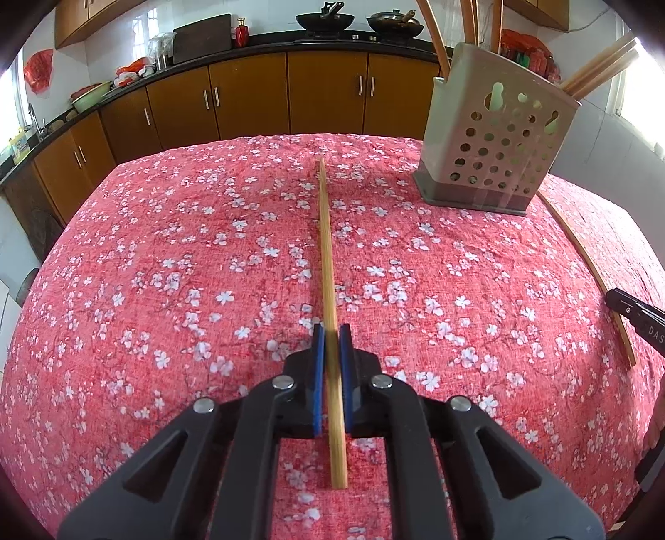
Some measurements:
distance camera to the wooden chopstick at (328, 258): 0.158 meters
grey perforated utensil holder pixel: (498, 145)
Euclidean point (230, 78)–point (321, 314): 1.300 meters
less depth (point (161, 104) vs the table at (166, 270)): the table at (166, 270)
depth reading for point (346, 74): 0.954 meters
